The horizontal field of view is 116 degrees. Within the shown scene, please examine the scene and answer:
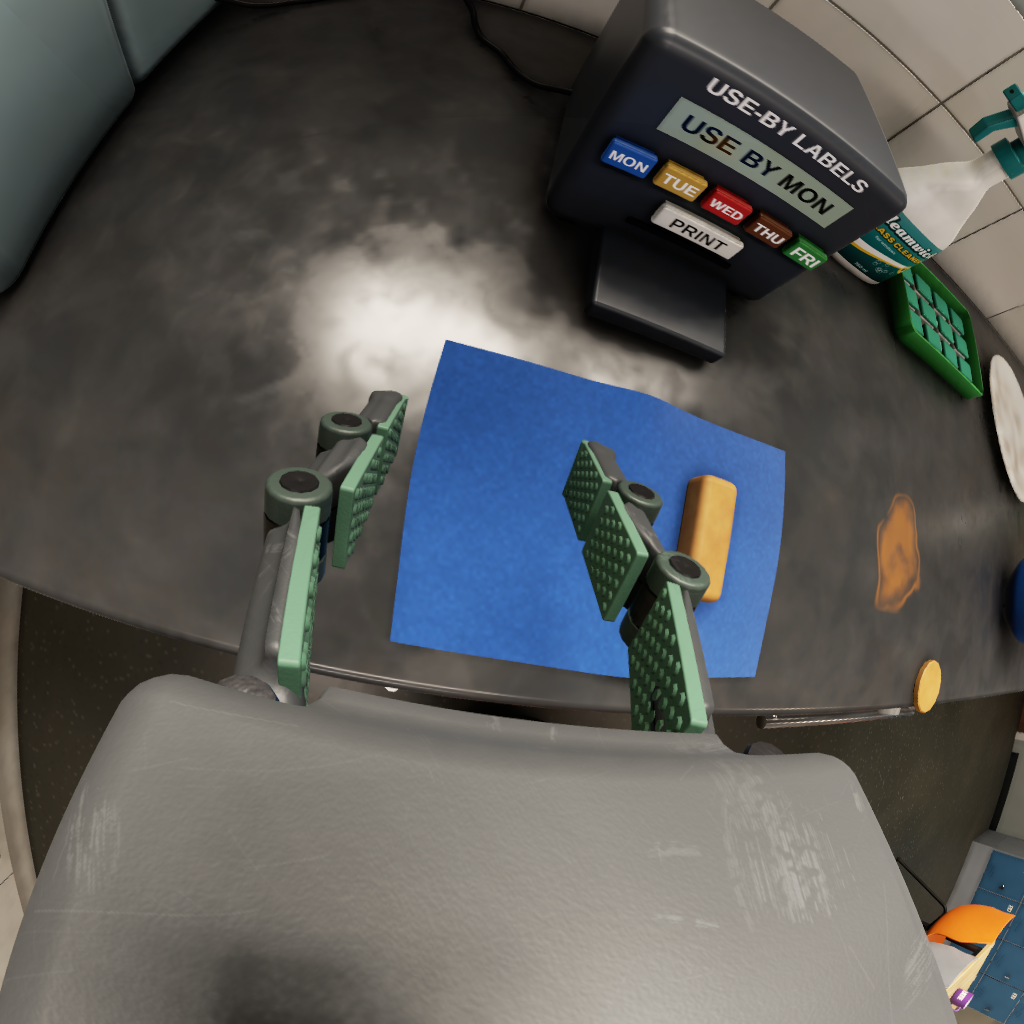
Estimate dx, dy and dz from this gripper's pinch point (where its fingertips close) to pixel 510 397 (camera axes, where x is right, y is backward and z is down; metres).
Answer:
(0.007, -0.107, -0.050)

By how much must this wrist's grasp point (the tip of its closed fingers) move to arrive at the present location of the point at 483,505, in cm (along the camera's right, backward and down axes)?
(-0.7, -9.8, 1.1)

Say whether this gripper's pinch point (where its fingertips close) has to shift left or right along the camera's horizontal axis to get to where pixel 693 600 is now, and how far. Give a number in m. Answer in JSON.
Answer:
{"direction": "right", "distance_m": 0.053}

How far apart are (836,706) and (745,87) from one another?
1.409 ft

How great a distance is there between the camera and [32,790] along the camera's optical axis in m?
0.770

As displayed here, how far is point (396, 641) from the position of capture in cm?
24.8

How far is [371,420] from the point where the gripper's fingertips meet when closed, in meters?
0.044

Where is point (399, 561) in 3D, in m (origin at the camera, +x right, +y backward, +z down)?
(-0.058, -0.254, 0.025)

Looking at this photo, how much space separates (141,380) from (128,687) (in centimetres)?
110.9

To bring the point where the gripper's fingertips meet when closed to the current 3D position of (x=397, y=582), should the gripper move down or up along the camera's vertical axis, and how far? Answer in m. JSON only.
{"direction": "down", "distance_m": 0.050}

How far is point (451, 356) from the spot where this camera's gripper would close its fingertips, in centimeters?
12.6

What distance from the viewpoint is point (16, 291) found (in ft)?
0.634

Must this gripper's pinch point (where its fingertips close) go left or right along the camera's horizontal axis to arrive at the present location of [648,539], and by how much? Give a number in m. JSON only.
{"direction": "right", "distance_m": 0.045}

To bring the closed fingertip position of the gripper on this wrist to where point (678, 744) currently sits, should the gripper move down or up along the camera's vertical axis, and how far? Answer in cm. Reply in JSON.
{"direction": "down", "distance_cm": 4.4}

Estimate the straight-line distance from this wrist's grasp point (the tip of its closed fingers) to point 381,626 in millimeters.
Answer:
123

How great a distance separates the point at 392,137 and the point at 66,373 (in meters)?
0.260

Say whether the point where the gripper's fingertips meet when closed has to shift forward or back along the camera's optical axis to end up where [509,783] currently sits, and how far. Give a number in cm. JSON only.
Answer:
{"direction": "back", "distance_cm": 12.8}

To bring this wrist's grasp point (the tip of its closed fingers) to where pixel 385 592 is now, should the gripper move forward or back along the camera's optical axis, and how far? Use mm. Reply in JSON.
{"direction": "forward", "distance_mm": 81}

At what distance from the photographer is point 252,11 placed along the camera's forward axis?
0.248 m

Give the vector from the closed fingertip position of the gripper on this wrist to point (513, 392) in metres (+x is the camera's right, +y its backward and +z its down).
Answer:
(0.009, -0.108, -0.053)
